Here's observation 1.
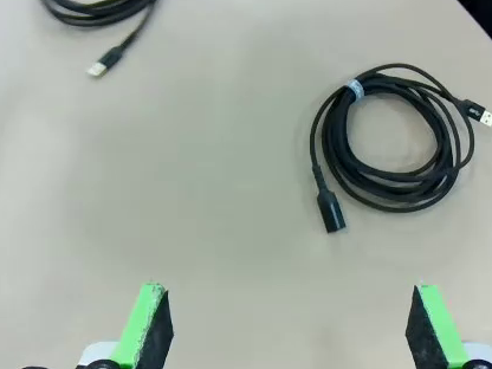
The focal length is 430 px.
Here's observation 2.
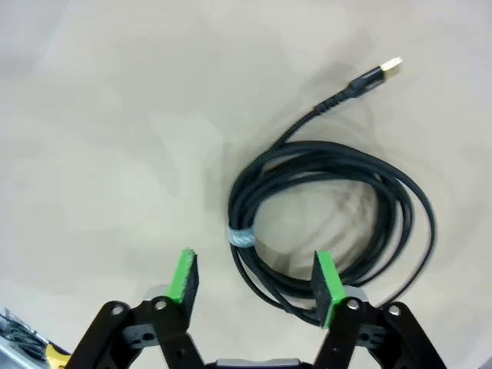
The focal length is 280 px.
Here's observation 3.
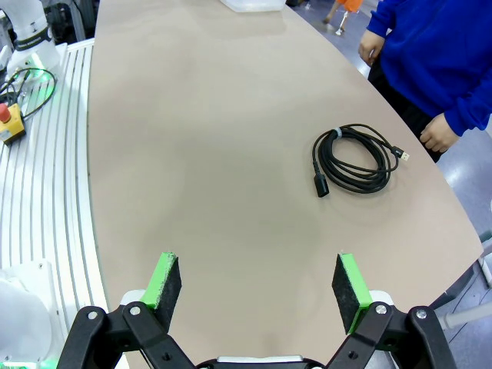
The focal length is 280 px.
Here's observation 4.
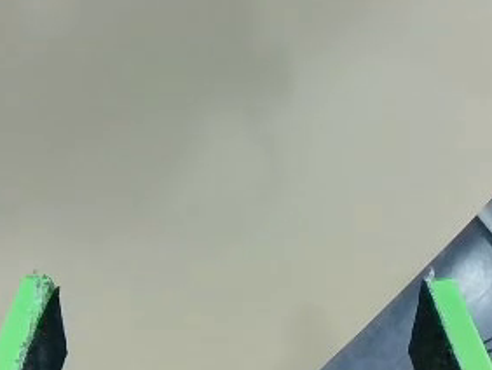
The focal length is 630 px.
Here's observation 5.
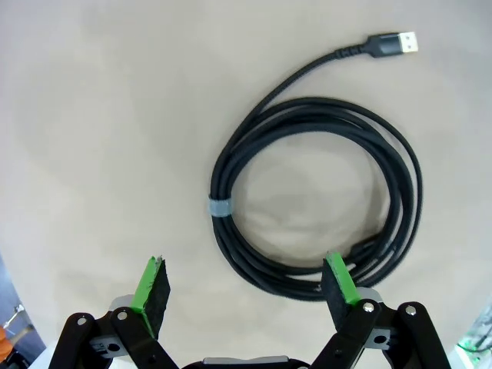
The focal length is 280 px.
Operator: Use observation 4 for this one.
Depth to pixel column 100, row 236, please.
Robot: 0.342m.
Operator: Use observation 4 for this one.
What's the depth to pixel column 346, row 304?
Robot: 0.355m.
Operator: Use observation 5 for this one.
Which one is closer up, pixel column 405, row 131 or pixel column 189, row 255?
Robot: Pixel column 405, row 131.
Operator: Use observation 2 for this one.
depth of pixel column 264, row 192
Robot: 0.163m.
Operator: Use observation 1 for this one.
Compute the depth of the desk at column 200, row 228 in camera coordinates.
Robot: 0.334m.
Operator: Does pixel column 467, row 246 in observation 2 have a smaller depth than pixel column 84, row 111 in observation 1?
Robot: Yes.
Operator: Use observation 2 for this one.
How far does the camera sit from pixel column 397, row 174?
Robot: 0.152m.
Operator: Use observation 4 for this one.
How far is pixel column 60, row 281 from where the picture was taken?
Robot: 0.333m.
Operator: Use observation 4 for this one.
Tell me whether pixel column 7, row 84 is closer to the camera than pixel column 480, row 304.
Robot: Yes.
